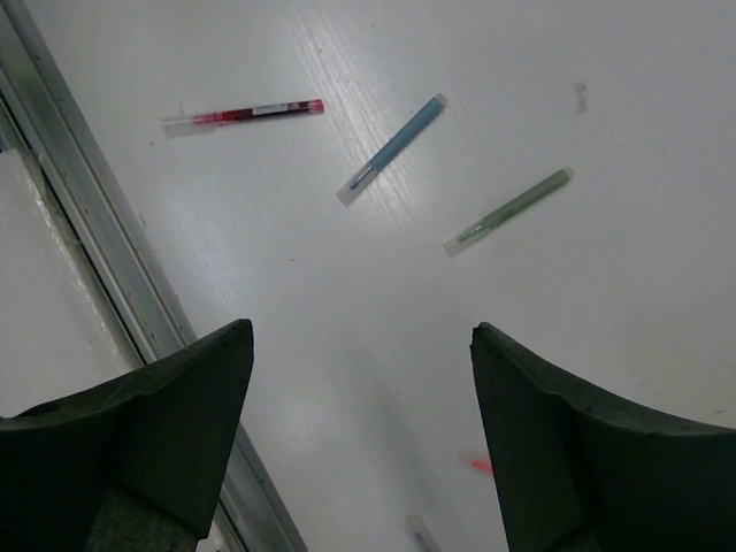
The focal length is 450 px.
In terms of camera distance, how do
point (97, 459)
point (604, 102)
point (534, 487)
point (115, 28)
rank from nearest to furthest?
point (97, 459)
point (534, 487)
point (604, 102)
point (115, 28)

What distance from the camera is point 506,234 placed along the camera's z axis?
376mm

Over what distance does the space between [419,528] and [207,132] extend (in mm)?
392

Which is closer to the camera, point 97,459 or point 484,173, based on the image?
point 97,459

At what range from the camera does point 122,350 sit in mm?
402

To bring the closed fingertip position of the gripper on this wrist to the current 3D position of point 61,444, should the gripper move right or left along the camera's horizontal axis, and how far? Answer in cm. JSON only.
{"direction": "left", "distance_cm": 3.7}

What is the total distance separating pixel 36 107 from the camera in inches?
15.86

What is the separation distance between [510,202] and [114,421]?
34.5 cm

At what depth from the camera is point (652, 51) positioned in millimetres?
361

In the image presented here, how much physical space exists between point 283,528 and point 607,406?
405mm

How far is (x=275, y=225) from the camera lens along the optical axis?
390 millimetres

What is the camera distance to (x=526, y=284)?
0.377 m

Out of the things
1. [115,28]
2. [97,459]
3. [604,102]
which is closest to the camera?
[97,459]

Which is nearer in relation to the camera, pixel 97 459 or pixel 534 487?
pixel 97 459

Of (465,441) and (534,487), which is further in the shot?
(465,441)

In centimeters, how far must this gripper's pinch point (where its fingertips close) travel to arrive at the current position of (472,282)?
24.6

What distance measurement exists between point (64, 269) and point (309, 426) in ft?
0.850

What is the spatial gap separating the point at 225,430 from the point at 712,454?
112 millimetres

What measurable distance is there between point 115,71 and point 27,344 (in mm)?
259

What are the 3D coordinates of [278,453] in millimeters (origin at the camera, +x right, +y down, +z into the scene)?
(-88, 161, 400)

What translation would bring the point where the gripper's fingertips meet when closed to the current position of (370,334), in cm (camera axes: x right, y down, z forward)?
(0.0, 3.3, 23.9)

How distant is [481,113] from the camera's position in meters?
0.373

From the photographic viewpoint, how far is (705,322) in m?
0.368

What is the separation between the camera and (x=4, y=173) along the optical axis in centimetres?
39.6

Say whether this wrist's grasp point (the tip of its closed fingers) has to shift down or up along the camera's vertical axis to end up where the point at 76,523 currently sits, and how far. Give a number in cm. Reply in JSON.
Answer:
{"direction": "down", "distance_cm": 1.8}

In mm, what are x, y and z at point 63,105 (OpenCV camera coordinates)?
(-282, -150, 400)

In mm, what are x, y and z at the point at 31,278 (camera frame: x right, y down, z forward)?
(-312, 5, 402)
